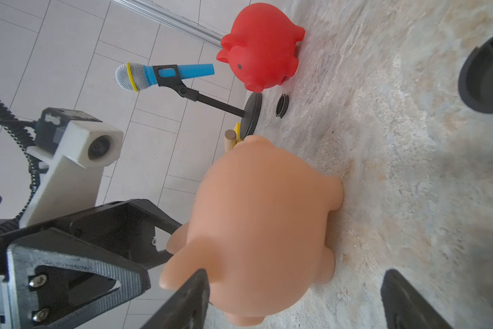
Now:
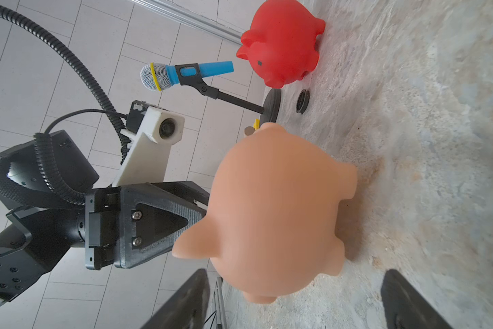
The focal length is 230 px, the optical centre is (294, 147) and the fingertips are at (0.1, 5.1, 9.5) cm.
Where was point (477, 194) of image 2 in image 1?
[431, 192]
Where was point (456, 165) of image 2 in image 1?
[415, 166]
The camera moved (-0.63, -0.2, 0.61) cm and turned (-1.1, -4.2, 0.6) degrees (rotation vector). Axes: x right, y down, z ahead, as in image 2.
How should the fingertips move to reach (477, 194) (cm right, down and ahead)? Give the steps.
Match in image 1: (431, 192)
Lens distortion: small
Corrected for the turn = (431, 192) rotated by (1.1, 4.2, -0.6) degrees = (455, 188)
Shift in x = 455 − 477 = -22 px
Pixels from centre = 455 − 294 = 161 px
Depth = (focal length × move right − pixels from centre × move ahead) ÷ shift = (230 × (-0.63) − 161 × 0.61) ÷ (-22) = (-144.9 − 98.21) ÷ (-22) = -243.11 ÷ (-22) = 11.1 cm
Right of the camera ≈ 8.8 cm
Down from the camera ≈ 2.1 cm
Offset = (right, down, depth) − fingertips = (8.8, 2.1, 11.1) − (0.1, 5.1, 9.5) = (8.7, -3.0, 1.6) cm
Would closing now pinch that exact spot? no
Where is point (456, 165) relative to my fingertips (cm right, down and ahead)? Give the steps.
Match in image 1: (415, 166)
Lens distortion: small
Corrected for the turn = (415, 166) rotated by (1.1, 4.2, -0.6) degrees = (437, 161)
Shift in x = 437 − 456 = -19 px
Pixels from centre = 437 − 294 = 143 px
Depth = (focal length × move right − pixels from centre × move ahead) ÷ shift = (230 × (-0.63) − 143 × 0.61) ÷ (-19) = (-144.9 − 87.23) ÷ (-19) = -232.13 ÷ (-19) = 12.2 cm
Right of the camera = (x − centre x) × depth ÷ focal length = (456 − 294) × 12.2 ÷ 230 = 8.6 cm
Down from the camera = (y − centre y) × depth ÷ focal length = (165 − 147) × 12.2 ÷ 230 = 1.0 cm
Offset = (right, down, depth) − fingertips = (8.6, 1.0, 12.2) − (0.1, 5.1, 9.5) = (8.5, -4.1, 2.7) cm
Would closing now pinch that exact spot? no
